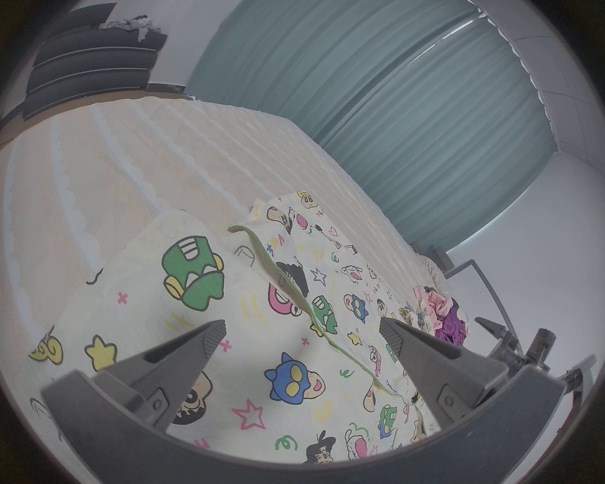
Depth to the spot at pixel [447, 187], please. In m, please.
Approximately 1.148 m.

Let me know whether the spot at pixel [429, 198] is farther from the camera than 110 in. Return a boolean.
false

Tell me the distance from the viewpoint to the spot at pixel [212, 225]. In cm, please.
About 15.8 cm from the camera.

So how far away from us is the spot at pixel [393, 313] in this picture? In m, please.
Somewhere near 0.322 m.

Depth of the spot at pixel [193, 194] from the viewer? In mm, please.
Maybe 162 mm.

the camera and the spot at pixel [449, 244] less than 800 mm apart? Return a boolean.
false

